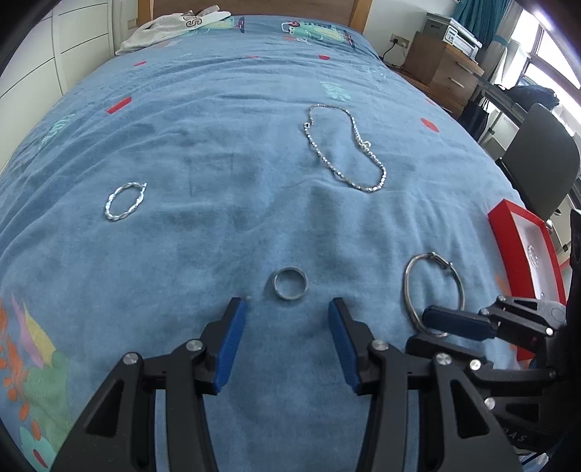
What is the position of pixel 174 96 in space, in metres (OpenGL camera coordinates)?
(-0.152, 0.199, -0.222)

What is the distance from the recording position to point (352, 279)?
0.135 m

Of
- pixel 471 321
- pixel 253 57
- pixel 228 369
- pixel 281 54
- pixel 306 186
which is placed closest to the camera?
pixel 228 369

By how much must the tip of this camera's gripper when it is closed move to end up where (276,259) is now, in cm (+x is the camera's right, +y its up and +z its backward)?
(-0.6, 2.6, -0.5)

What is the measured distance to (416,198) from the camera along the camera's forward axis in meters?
0.184

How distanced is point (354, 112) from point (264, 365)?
31.3 centimetres

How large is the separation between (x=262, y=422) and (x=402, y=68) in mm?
2115

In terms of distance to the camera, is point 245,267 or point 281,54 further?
point 281,54

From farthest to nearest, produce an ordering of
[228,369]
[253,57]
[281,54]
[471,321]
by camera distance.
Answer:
1. [281,54]
2. [253,57]
3. [471,321]
4. [228,369]

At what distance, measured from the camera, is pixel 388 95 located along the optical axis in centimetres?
37.2

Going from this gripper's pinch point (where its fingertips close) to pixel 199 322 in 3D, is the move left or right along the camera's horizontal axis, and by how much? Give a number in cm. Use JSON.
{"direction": "left", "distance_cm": 4.9}

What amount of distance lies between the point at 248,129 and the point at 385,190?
0.140 meters

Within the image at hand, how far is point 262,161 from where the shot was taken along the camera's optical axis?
0.171 meters

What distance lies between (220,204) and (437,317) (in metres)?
0.169

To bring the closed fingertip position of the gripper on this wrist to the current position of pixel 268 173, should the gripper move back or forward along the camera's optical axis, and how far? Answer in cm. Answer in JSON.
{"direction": "forward", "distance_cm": 3.5}

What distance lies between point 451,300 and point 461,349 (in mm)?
65

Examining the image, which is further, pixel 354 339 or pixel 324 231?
pixel 324 231

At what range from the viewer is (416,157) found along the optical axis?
0.750 feet

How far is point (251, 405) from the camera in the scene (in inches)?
3.76

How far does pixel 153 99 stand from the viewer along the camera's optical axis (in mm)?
216

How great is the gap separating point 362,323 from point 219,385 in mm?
66

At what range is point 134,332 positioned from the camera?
0.101 metres

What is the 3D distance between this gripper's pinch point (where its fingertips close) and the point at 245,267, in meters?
0.033

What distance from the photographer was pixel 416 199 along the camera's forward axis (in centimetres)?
18.3

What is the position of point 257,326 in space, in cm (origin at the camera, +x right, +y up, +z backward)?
(-1.7, -4.5, -11.7)

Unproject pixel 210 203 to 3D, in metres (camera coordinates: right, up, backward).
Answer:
(-0.054, 0.028, -0.147)

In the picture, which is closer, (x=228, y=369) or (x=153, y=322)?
(x=228, y=369)
